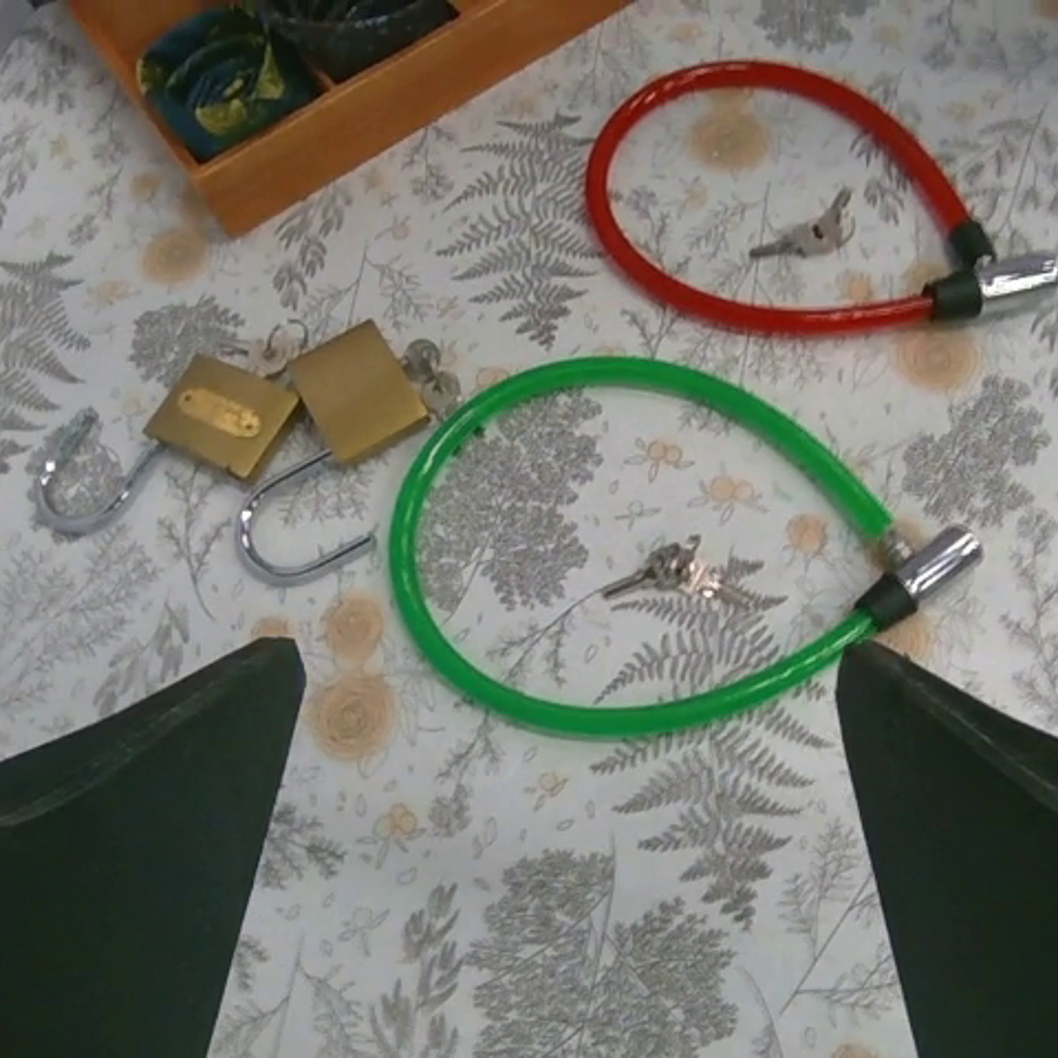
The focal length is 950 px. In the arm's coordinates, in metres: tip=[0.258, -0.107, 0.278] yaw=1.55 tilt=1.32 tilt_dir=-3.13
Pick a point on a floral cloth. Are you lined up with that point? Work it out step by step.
Floral cloth: at (534, 893)
Where the gripper would land if lowered straight down: (644, 862)
Offset right in the picture: about -0.046 m
Offset up in the picture: about -0.012 m
Picture right, in the arm's axes = (cos(yaw), sin(yaw)) = (cos(1.55), sin(1.55)) = (0.021, 1.000)
Picture up, in the arm's axes = (-sin(yaw), cos(yaw)) = (-1.000, 0.021)
Move = offset right * picture right + offset up * picture up = -0.046 * (0.021, 1.000) + (-0.012) * (-1.000, 0.021) = (0.011, -0.046) m
Goal = tip + move = (0.258, -0.107) + (0.011, -0.046) = (0.269, -0.153) m
Length of the move = sqrt(0.011^2 + (-0.046)^2) = 0.047 m
Lined up (within 0.02 m)? 0.047 >= 0.02, so no
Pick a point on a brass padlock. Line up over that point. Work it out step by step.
Brass padlock: at (223, 417)
Where the gripper would land if lowered straight down: (644, 862)
Offset right in the picture: about -0.201 m
Offset up in the picture: about 0.206 m
Picture right, in the arm's axes = (cos(yaw), sin(yaw)) = (cos(1.55), sin(1.55)) = (0.021, 1.000)
Picture up, in the arm's axes = (-sin(yaw), cos(yaw)) = (-1.000, 0.021)
Move = offset right * picture right + offset up * picture up = -0.201 * (0.021, 1.000) + 0.206 * (-1.000, 0.021) = (-0.210, -0.197) m
Goal = tip + move = (0.258, -0.107) + (-0.210, -0.197) = (0.048, -0.304) m
Length of the move = sqrt((-0.210)^2 + (-0.197)^2) = 0.288 m
Lined up before the move (within 0.02 m)? 0.288 >= 0.02, so no
